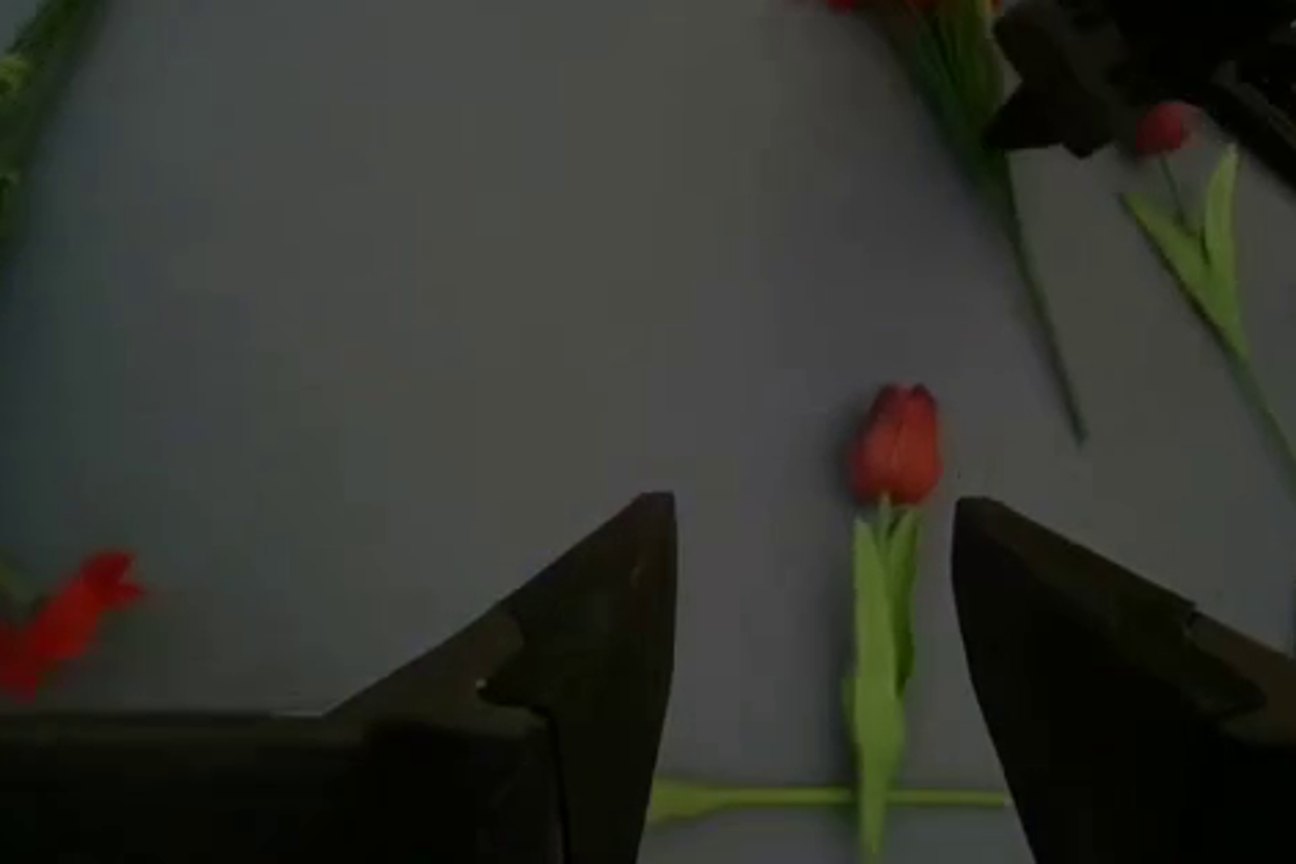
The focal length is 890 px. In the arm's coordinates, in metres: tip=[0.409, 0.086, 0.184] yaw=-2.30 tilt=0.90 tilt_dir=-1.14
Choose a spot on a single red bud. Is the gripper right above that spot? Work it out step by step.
Single red bud: pixel (898, 444)
Spot straight below the gripper: (498, 698)
Offset right in the picture ≈ 0.123 m
Offset up in the picture ≈ 0.088 m
Picture right, in the arm's axes = (cos(yaw), sin(yaw)) = (cos(-2.30), sin(-2.30)) = (-0.666, -0.746)
Picture up, in the arm's axes = (-sin(yaw), cos(yaw)) = (0.746, -0.666)
Move = offset right * picture right + offset up * picture up = 0.123 * (-0.666, -0.746) + 0.088 * (0.746, -0.666) = (-0.016, -0.150) m
Target = tip + move = (0.409, 0.086) + (-0.016, -0.150) = (0.393, -0.064) m
Length of the move = sqrt((-0.016)^2 + (-0.150)^2) = 0.151 m
Lined up (within 0.02 m)? 0.151 >= 0.02, so no
